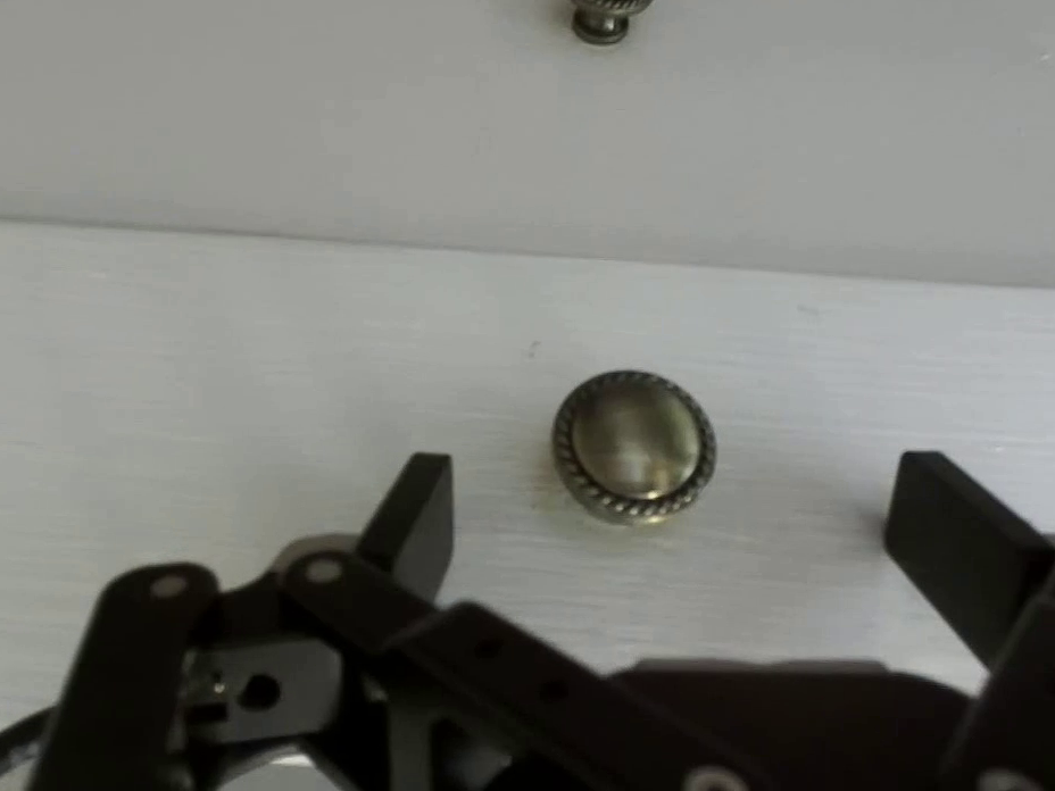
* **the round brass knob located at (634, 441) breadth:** 3.4 centimetres.
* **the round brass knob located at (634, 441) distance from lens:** 17.4 centimetres.
